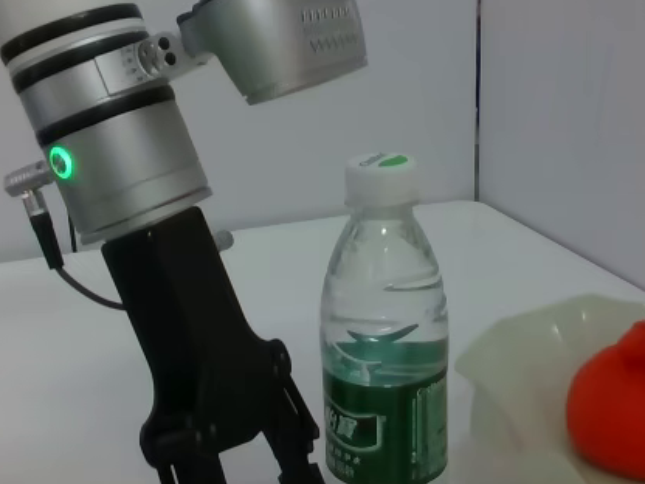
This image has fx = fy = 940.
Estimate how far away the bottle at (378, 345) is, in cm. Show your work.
Real size ≈ 5.7 cm
Edge pixels: (321, 345), (447, 345)
Apparent size = 447 - 321 = 126 px
Distance = focal length * real size / apparent size = 940 * 5.7 / 126 = 42.5 cm
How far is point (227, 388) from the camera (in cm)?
36.5
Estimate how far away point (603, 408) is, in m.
0.475
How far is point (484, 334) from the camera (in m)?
0.511
